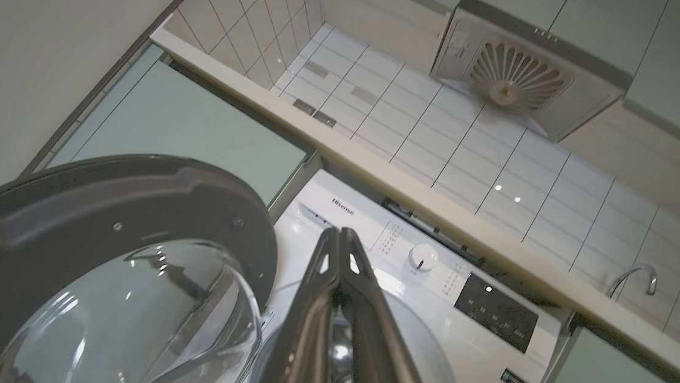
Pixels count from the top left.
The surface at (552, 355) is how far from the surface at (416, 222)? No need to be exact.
33cm
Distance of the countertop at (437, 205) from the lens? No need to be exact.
56cm
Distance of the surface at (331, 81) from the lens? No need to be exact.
117cm
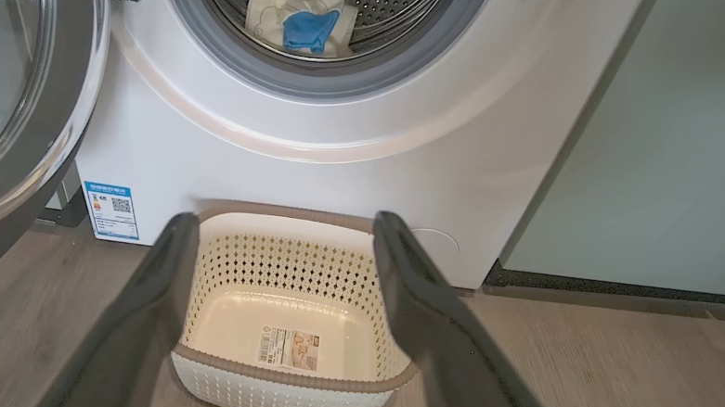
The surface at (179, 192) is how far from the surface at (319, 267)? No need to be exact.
22cm
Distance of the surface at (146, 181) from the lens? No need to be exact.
58cm
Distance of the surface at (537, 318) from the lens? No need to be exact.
75cm
